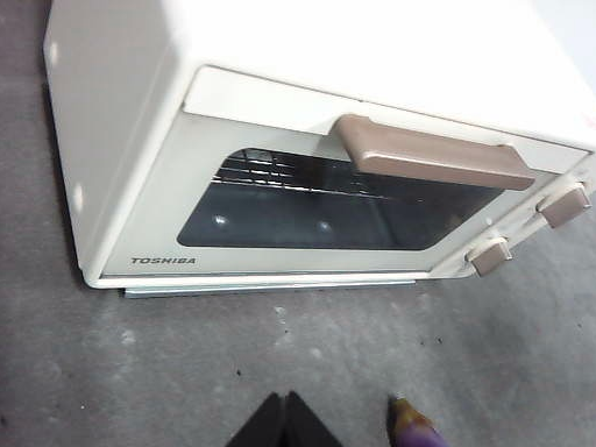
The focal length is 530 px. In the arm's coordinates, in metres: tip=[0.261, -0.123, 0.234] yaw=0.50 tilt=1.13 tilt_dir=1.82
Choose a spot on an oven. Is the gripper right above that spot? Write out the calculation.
Oven: at (288, 153)
Spot straight below the gripper: below the picture
Gap right in the picture ≈ 0.023 m
Gap up in the picture ≈ 0.166 m
Picture right, in the arm's axes = (cos(yaw), sin(yaw)) = (cos(0.50), sin(0.50)) = (0.878, 0.479)
Picture up, in the arm's axes = (-sin(yaw), cos(yaw)) = (-0.479, 0.878)
Move = gap right × picture right + gap up × picture up = 0.023 × (0.878, 0.479) + 0.166 × (-0.479, 0.878) = (-0.059, 0.157) m
New position = tip + move = (0.261, -0.123) + (-0.059, 0.157) = (0.202, 0.034) m
Distance to move = √((-0.059)² + 0.157²) = 0.168 m
Lined up (within 0.02 m)? 0.168 ≥ 0.02, so no
